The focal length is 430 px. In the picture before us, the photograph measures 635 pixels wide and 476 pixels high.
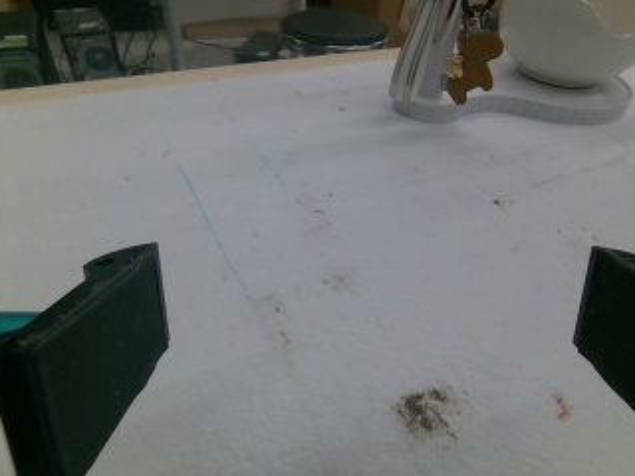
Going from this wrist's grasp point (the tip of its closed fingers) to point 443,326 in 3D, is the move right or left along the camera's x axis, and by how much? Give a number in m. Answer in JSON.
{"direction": "right", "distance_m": 0.045}

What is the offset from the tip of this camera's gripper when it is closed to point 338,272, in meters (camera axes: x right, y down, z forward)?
(-0.002, 0.010, 0.102)

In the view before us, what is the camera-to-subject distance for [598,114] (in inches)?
14.32

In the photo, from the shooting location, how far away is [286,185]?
27.0cm

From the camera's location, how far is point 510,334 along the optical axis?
0.19 meters

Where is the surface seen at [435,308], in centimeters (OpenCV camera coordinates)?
(5.6, 3.3, 20.1)

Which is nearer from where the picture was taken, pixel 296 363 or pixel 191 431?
pixel 191 431

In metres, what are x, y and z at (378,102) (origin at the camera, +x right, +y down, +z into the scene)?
(0.053, -0.119, 0.375)

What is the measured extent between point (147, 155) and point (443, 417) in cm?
23.7

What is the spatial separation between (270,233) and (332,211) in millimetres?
40

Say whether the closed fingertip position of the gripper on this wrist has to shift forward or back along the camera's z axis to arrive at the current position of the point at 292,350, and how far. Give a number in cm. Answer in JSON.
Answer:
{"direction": "forward", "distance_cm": 6.6}

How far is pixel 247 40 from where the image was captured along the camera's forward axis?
227.4cm

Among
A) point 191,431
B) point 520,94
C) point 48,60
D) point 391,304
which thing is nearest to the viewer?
point 191,431

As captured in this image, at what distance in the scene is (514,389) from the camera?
171 millimetres

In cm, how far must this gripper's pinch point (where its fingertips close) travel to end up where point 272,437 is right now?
7.9

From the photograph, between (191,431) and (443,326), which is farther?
(443,326)

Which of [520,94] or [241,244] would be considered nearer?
[241,244]

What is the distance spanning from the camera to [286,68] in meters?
0.47

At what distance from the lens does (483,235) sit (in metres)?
0.24

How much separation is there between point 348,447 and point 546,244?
16.5 cm

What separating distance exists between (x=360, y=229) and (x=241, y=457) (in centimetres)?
13.4

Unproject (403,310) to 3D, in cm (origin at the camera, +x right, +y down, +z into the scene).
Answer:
(4.0, 3.4, 19.9)

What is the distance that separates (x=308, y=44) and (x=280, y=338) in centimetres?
108.9

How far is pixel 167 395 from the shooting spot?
0.16m

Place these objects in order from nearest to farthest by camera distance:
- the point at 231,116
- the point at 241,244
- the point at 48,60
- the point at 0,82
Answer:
the point at 241,244
the point at 231,116
the point at 0,82
the point at 48,60

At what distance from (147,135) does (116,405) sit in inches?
10.67

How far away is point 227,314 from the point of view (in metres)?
0.19
